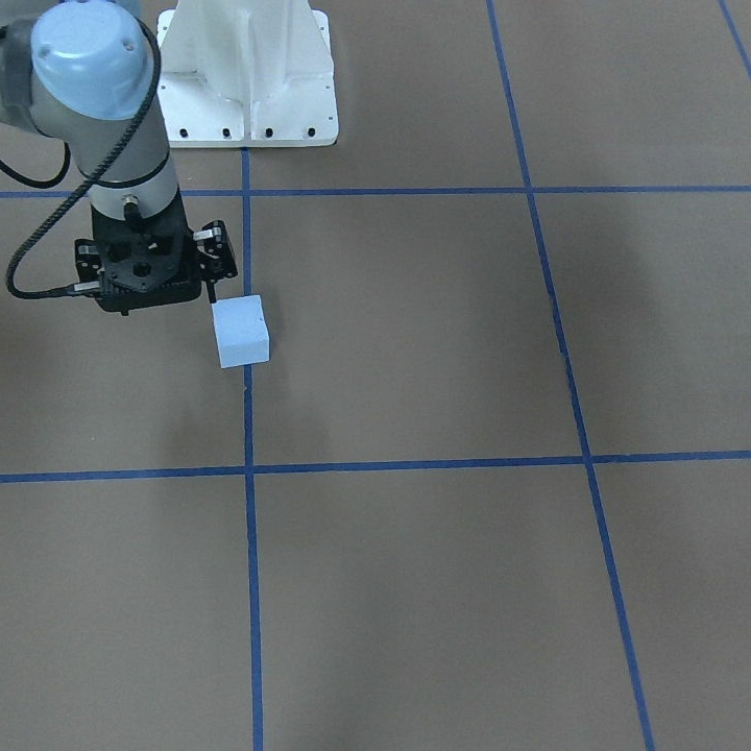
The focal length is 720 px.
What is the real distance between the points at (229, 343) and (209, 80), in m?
0.436
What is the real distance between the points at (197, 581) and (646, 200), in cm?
80.0
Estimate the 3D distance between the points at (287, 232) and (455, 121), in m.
0.320
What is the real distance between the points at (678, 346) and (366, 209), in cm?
44.4
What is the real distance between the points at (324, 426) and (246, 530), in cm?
15.3
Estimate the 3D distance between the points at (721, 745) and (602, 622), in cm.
15.9
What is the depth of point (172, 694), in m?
0.733
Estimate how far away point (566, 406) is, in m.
0.888
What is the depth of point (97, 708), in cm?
72.6
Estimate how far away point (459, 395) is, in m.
0.887
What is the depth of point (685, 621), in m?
0.784
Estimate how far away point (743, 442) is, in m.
0.879
